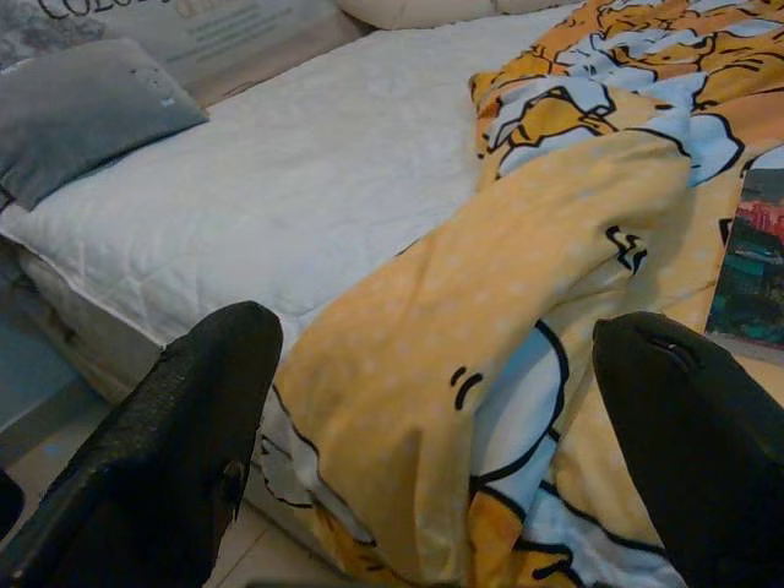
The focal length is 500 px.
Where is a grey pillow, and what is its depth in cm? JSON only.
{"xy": [82, 104], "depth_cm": 93.2}
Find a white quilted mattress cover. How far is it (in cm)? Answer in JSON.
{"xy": [320, 170], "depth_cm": 70.2}
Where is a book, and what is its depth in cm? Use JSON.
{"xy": [747, 306], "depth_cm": 31.5}
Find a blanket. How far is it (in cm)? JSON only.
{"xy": [439, 441], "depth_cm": 31.0}
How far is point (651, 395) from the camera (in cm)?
8.2
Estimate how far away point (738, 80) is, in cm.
55.1
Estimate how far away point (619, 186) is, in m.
0.370
